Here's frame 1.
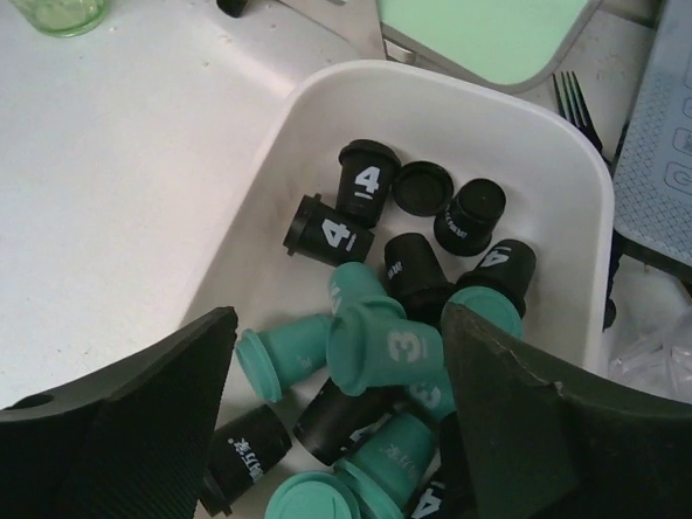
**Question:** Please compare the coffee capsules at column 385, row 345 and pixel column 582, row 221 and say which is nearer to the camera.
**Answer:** The coffee capsules at column 385, row 345.

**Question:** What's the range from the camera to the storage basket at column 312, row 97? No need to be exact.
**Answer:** 231 mm.

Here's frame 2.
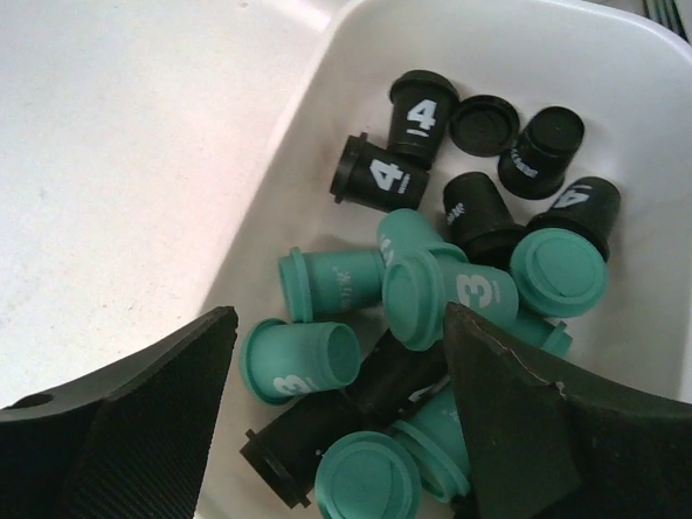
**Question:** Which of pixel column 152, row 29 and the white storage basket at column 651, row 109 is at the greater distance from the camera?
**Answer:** Pixel column 152, row 29.

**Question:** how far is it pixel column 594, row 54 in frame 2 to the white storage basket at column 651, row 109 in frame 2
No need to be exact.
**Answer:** 35 mm.

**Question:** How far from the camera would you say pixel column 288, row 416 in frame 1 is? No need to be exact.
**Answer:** 216 mm.

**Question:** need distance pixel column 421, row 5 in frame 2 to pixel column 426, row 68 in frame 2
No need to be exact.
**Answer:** 34 mm.

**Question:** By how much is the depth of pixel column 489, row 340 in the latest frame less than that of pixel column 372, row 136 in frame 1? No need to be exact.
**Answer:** 160 mm.

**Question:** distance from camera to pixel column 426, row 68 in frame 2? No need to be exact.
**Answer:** 239 mm.

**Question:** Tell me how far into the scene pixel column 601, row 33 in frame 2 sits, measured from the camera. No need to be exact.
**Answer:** 197 mm.

